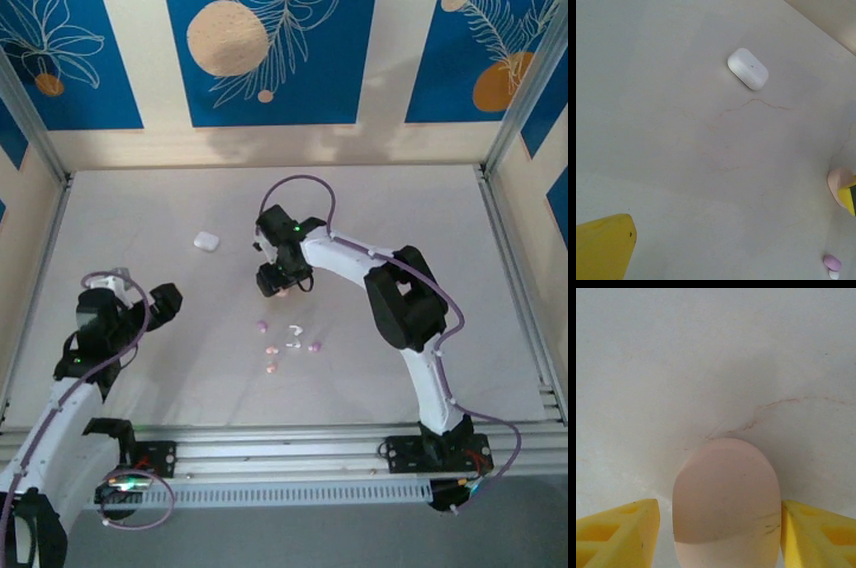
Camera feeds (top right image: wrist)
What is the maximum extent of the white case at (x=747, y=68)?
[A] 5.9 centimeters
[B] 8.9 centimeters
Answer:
[A] 5.9 centimeters
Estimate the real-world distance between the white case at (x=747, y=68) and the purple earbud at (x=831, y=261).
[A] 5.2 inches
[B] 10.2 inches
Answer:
[B] 10.2 inches
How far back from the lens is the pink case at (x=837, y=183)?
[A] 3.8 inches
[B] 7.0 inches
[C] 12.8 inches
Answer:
[C] 12.8 inches
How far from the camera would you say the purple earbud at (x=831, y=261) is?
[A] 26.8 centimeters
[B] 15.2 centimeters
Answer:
[A] 26.8 centimeters
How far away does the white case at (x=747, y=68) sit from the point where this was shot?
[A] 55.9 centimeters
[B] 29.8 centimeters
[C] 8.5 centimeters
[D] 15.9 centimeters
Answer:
[B] 29.8 centimeters
